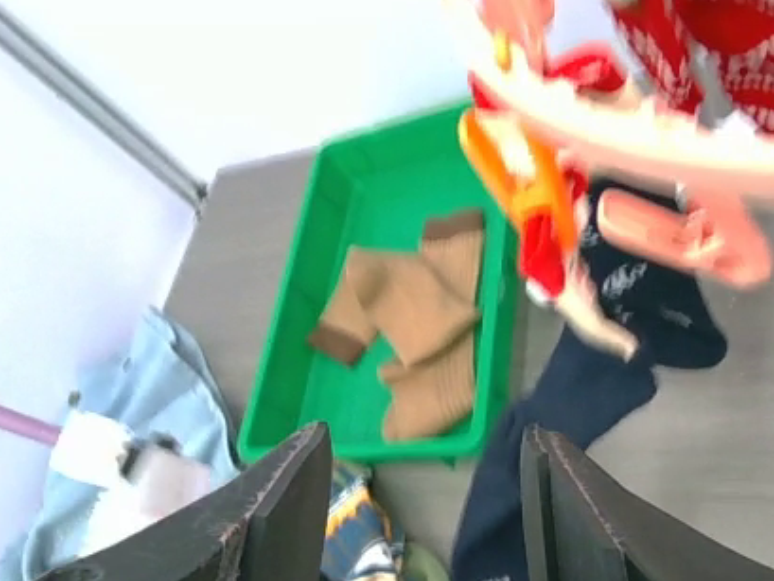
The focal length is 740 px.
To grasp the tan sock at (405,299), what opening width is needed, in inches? 2.9in
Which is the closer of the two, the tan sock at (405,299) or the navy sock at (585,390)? the navy sock
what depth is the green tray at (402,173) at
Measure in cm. 82.1cm
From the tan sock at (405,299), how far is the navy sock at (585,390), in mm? 405mm
